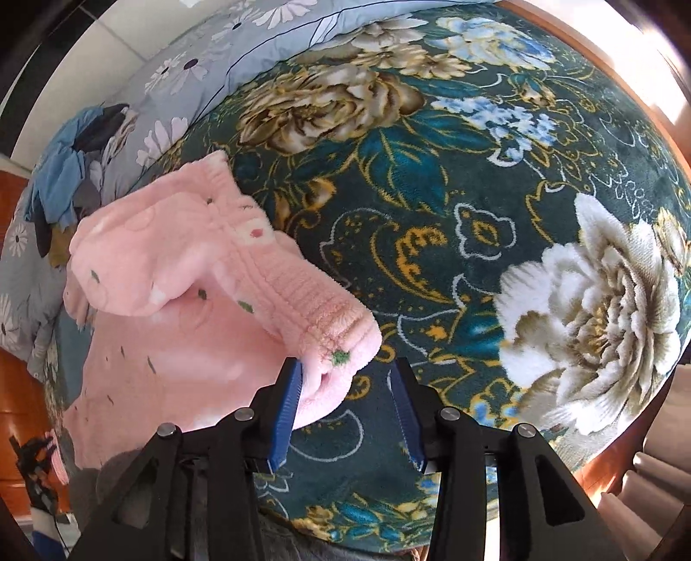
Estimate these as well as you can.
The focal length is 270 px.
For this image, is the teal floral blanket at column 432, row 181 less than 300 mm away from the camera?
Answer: yes
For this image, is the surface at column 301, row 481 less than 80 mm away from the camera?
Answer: no
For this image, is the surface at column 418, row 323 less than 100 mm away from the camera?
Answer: no
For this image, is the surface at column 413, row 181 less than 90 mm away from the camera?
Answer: no
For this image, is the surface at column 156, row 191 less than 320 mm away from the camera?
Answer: yes
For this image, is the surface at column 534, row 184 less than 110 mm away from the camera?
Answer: no
